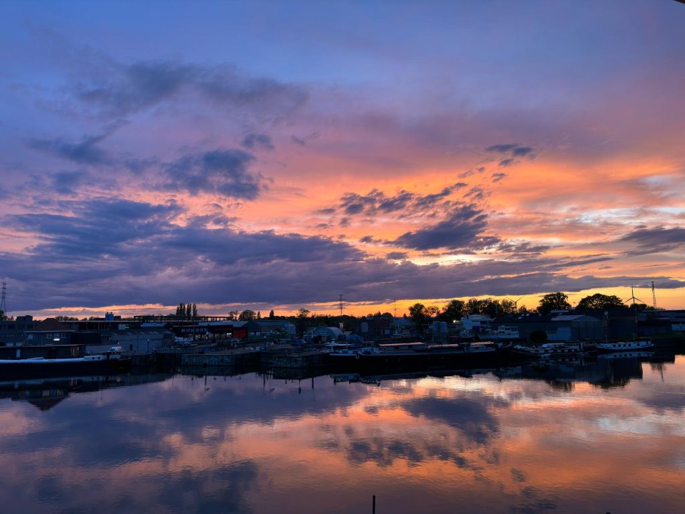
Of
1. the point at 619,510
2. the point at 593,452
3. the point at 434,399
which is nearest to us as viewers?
the point at 619,510

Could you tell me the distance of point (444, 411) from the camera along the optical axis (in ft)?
163

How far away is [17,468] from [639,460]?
46.9 m

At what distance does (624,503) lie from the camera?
26.5m

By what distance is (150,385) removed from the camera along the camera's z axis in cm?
7388

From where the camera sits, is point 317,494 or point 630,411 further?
point 630,411

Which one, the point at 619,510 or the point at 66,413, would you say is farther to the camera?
the point at 66,413

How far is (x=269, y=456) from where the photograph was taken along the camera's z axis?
35062 mm

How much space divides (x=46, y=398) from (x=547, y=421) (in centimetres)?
6469

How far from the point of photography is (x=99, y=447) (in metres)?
38.7

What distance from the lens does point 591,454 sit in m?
34.6

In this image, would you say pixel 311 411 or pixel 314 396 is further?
pixel 314 396

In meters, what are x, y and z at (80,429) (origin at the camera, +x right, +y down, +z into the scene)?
(-26.27, 17.28, 44.94)

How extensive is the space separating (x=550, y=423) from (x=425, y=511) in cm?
2397

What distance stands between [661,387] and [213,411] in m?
61.5

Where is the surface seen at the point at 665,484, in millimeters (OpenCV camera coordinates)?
(20935, 14700, 29000)

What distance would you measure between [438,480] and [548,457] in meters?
10.0

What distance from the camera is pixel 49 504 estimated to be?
2794cm

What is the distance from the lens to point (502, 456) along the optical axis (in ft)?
113

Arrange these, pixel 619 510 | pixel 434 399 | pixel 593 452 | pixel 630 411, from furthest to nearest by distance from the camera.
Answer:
1. pixel 434 399
2. pixel 630 411
3. pixel 593 452
4. pixel 619 510

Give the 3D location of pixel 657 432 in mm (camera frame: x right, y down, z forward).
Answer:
(28093, 15640, 39906)

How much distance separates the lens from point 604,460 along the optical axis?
33.2 m

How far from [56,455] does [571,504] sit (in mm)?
38692
